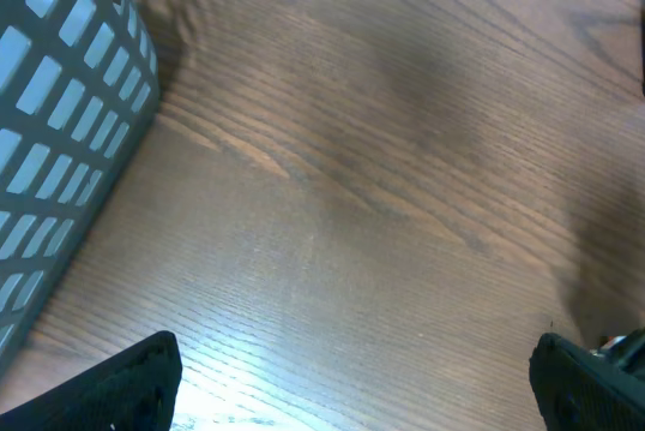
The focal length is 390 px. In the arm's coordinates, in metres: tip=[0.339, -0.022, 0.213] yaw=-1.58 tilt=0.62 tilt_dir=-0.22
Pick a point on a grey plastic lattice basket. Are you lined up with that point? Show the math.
Grey plastic lattice basket: pixel (64, 83)
Where the gripper would land if lowered straight down: (310, 300)
Error right in the picture ≈ -0.132 m
Error up in the picture ≈ 0.114 m
Picture right, in the arm's axes = (cos(yaw), sin(yaw)) = (cos(-1.58), sin(-1.58)) = (-0.009, -1.000)
Picture up, in the arm's axes = (-sin(yaw), cos(yaw)) = (1.000, -0.009)
Move = error right × picture right + error up × picture up = -0.132 × (-0.009, -1.000) + 0.114 × (1.000, -0.009) = (0.115, 0.131) m
Target = tip + move = (0.339, -0.022) + (0.115, 0.131) = (0.454, 0.109) m
Distance to move = √(0.115² + 0.131²) = 0.174 m
Lined up (within 0.02 m)? 0.174 ≥ 0.02, so no
